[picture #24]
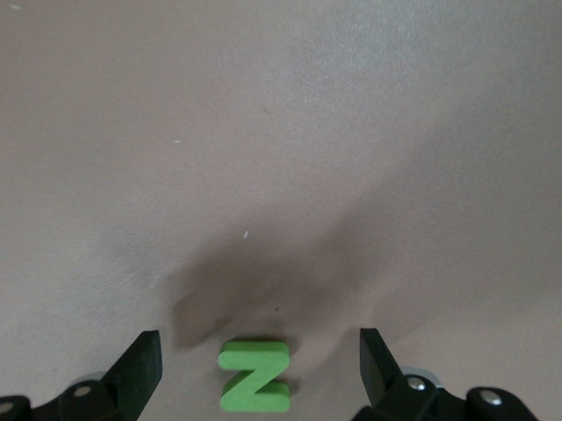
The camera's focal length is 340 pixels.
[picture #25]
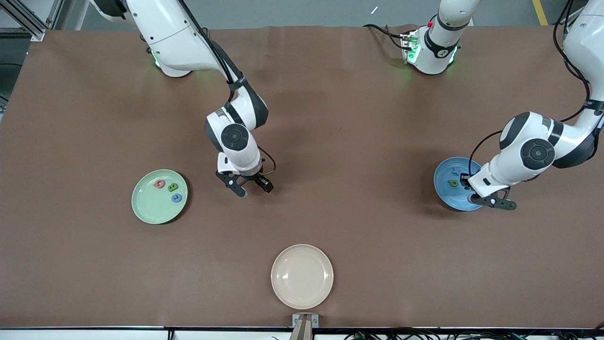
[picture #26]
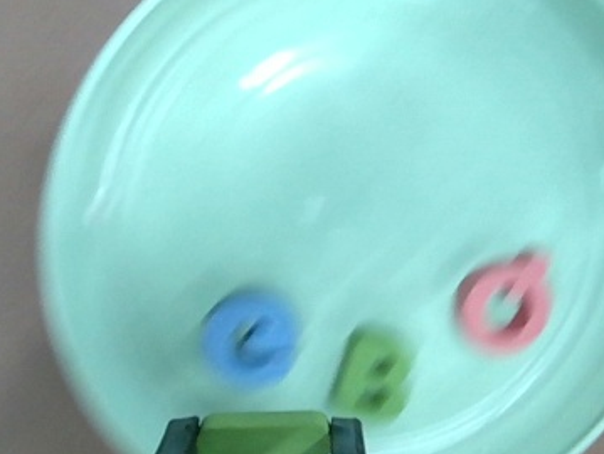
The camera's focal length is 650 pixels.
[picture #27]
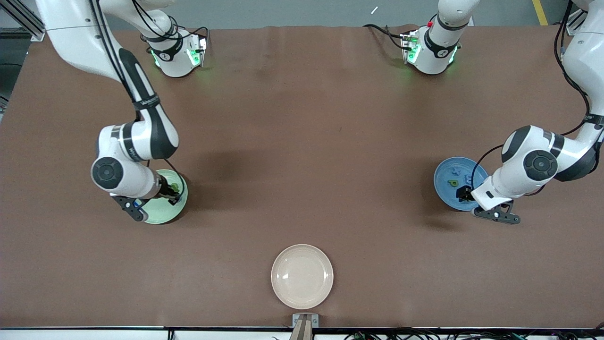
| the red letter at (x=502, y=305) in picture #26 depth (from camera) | 22.6 cm |
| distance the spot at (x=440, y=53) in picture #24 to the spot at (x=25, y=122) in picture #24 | 18.2 cm |
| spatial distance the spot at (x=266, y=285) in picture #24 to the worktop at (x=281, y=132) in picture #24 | 6.9 cm |
